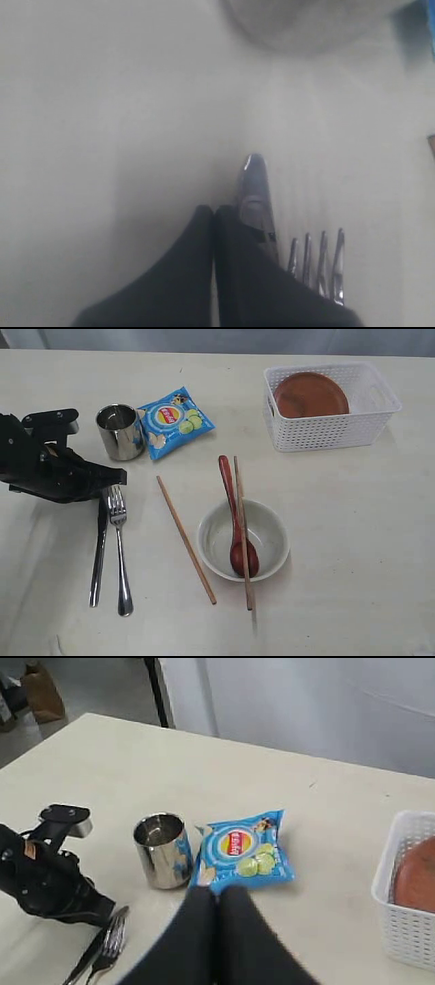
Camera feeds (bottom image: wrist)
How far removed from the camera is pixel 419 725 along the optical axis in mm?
1153

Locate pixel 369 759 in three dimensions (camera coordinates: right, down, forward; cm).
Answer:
(35.6, -14.7, 128.5)

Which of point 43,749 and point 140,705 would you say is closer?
point 43,749

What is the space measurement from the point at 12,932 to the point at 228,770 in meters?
0.42

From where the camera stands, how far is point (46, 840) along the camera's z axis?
59.3 centimetres

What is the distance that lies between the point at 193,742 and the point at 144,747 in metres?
0.09

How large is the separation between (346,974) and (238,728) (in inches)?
38.35

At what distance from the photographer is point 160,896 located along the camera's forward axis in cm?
70.5

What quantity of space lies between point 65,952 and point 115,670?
275.7 centimetres

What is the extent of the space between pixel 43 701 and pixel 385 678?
7.171ft

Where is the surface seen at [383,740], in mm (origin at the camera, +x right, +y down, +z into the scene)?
(373, -183, 1230)

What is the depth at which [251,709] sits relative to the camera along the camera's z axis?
1386 mm

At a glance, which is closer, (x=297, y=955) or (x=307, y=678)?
(x=297, y=955)

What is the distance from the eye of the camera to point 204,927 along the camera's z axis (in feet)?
0.33

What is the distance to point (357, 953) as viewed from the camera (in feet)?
1.94

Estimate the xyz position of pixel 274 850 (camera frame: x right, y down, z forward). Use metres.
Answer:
(0.070, 0.036, 0.672)

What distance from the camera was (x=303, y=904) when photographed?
0.66m

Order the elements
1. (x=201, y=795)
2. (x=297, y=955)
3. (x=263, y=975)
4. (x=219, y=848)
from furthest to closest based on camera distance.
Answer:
(x=201, y=795)
(x=219, y=848)
(x=297, y=955)
(x=263, y=975)

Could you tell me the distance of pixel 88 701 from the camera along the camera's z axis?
2.90 meters

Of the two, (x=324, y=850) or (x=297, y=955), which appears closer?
(x=297, y=955)

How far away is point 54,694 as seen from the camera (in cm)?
286.2

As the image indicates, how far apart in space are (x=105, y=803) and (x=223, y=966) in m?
0.82

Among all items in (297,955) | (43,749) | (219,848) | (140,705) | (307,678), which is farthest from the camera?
(140,705)
